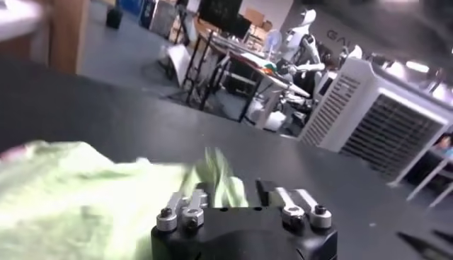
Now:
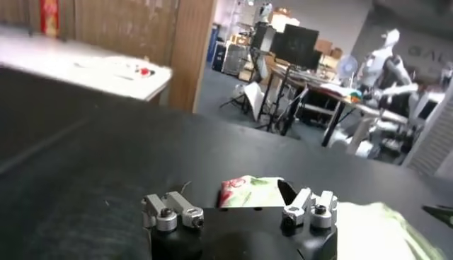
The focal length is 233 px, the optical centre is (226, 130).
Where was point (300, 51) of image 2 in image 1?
[223, 16]
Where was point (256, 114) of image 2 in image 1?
[181, 79]
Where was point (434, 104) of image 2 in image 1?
[330, 82]
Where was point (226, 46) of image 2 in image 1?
[156, 2]
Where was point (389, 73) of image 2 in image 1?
[305, 50]
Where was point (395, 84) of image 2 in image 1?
[308, 62]
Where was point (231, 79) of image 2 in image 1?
[159, 39]
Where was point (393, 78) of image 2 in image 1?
[307, 55]
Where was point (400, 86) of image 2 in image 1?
[312, 64]
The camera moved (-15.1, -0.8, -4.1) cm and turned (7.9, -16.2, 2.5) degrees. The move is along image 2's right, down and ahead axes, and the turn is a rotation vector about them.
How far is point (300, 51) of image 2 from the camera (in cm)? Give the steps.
Same point in image 1: (223, 16)
Lens distortion: small
With the camera's turn undone = (223, 16) rotated by (-7.9, 16.2, -2.5) degrees = (285, 49)
Disparity in x = 285 - 300 = -15 px
Pixels from centre = 285 - 226 = 59 px
Depth = (focal length * move right - pixels from centre * move ahead) / disparity = (233 * (-15.1) - 59 * (-4.1)) / (-15) = (-3518.3 - (-241.9)) / (-15) = -3276.4 / (-15) = 218.4 cm
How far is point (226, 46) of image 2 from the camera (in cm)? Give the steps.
Same point in image 1: (156, 2)
Lens distortion: small
With the camera's turn undone = (156, 2) rotated by (-7.9, 16.2, -2.5) degrees = (222, 47)
Disparity in x = 222 - 226 = -4 px, too small to triangulate
Estimated depth ~ 626.3 cm
